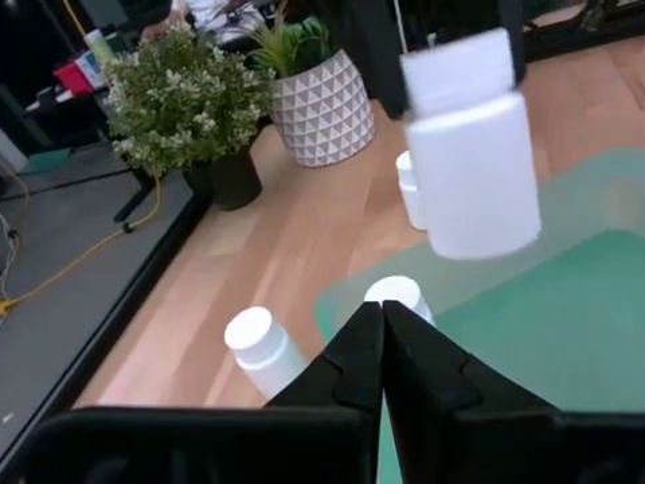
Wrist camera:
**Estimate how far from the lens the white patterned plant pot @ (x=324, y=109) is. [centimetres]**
52.6 centimetres.

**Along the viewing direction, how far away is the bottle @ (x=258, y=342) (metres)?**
0.280 metres.

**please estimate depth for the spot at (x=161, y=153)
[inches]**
18.6 inches.

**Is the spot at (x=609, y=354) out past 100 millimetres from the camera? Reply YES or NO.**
YES.

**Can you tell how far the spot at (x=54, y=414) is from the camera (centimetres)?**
38.5 centimetres.

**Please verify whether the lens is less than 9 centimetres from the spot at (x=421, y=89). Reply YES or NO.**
NO.

